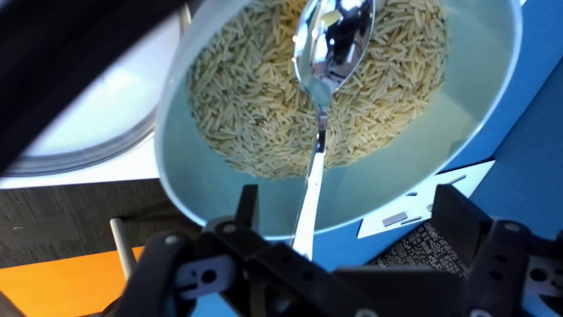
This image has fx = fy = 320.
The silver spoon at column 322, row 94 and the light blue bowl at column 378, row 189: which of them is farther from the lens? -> That would be the light blue bowl.
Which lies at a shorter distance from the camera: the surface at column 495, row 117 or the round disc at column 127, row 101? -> It looks like the round disc at column 127, row 101 is nearer.
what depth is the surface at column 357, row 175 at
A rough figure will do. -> I'd say 20 cm.
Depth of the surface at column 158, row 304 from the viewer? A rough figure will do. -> The depth is 8 cm.
